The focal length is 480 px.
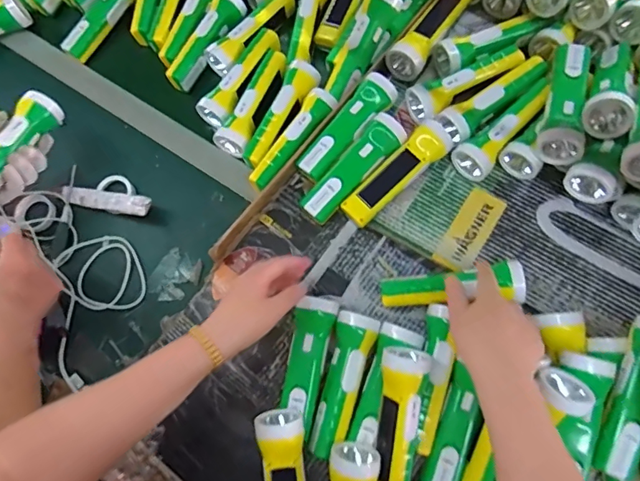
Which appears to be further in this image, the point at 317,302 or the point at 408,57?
the point at 408,57

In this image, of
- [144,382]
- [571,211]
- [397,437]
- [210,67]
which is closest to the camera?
[144,382]

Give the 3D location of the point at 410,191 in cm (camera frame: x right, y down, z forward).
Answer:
(12.7, -6.9, 67.4)

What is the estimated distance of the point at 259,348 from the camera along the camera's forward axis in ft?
2.076

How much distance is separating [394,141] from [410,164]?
1.54 inches

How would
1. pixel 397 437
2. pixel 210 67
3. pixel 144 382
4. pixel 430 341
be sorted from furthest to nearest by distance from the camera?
1. pixel 210 67
2. pixel 430 341
3. pixel 397 437
4. pixel 144 382

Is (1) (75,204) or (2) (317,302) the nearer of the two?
(2) (317,302)

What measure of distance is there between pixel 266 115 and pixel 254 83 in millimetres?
59

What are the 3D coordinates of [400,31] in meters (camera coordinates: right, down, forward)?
(0.122, -0.317, 0.730)

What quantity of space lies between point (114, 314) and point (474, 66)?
0.613m

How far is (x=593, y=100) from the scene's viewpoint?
22.54 inches

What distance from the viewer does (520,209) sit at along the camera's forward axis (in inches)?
25.85

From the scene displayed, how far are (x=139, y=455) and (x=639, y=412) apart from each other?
0.579 m

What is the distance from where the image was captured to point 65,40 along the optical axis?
2.581 feet

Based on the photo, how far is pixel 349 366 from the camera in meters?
0.573

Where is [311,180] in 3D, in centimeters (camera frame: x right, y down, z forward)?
(-1.2, -8.4, 68.2)

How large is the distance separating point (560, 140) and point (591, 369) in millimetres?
273

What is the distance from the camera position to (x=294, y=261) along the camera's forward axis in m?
0.542

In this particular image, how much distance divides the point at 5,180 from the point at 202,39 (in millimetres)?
352

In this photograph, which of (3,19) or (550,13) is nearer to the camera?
(550,13)

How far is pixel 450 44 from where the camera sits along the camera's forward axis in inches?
26.94

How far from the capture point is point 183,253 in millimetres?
690

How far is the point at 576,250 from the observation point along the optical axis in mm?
637
